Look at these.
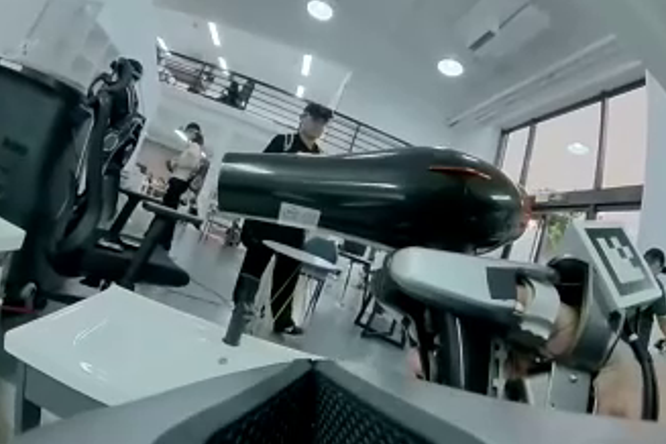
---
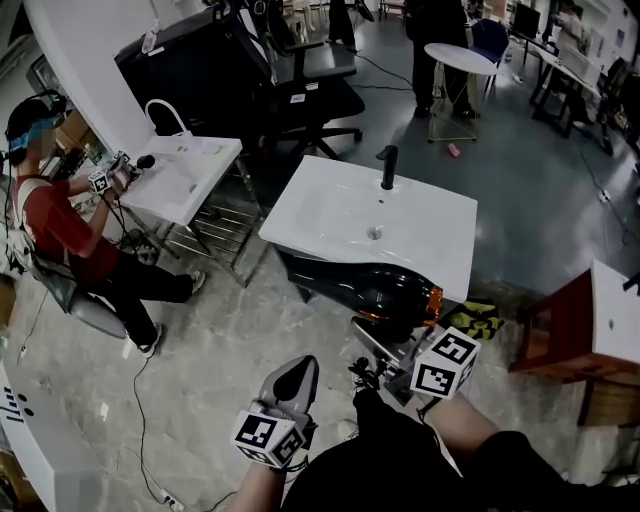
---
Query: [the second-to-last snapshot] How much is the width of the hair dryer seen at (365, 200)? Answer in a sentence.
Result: Side to side, the width of the hair dryer seen at (365, 200) is about 6.2 cm.
